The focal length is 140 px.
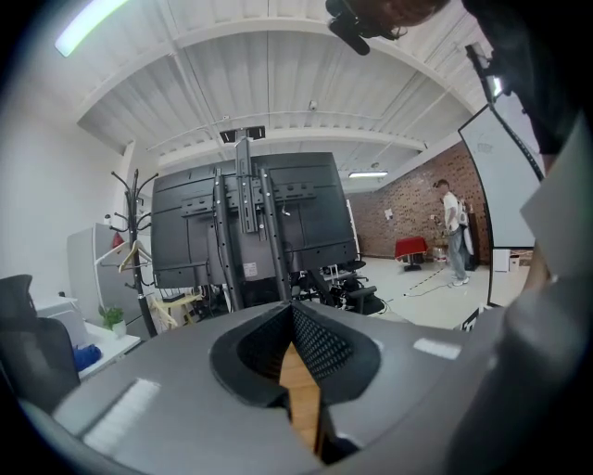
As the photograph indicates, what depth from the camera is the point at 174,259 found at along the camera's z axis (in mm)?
570

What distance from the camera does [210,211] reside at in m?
0.556

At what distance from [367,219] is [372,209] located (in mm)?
396

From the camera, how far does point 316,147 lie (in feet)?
7.272

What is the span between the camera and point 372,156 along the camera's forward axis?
101.71 inches

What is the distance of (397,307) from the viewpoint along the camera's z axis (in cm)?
143.8

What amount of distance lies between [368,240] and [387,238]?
30.95 inches

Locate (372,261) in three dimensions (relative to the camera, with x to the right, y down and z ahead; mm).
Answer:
(2574, 809, 4136)

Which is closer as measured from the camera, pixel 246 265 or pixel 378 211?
pixel 246 265

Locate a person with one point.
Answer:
[453, 242]

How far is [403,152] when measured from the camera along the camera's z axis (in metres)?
2.407

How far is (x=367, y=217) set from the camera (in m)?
4.311

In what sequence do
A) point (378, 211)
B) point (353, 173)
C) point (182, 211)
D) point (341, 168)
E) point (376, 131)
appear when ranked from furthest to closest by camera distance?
point (378, 211) > point (341, 168) > point (353, 173) > point (376, 131) > point (182, 211)

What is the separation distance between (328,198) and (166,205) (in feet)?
2.864

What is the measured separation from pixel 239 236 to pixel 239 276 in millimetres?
183

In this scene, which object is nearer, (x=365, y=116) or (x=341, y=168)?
(x=365, y=116)

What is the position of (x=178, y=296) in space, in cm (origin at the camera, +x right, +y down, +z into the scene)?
(-130.1, 69.0, 126.8)

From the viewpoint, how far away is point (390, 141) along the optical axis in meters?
1.936

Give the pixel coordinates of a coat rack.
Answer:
[132, 223]
